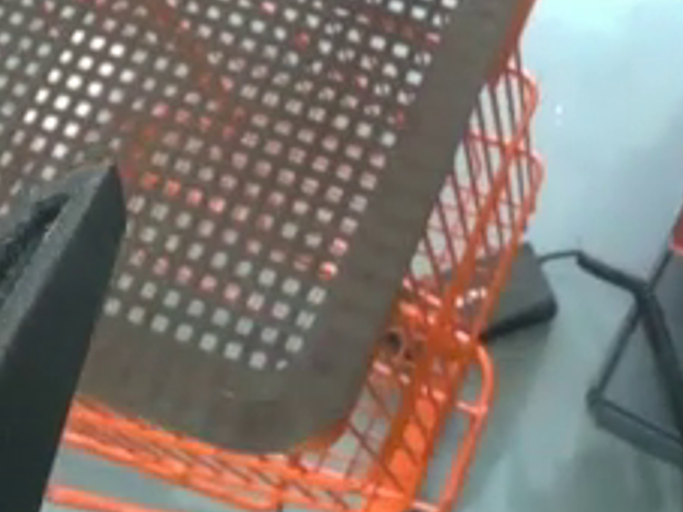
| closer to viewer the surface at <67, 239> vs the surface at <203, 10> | The surface at <67, 239>. |
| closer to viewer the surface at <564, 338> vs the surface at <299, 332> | The surface at <299, 332>. |
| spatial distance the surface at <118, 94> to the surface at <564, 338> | 31.9 inches. |
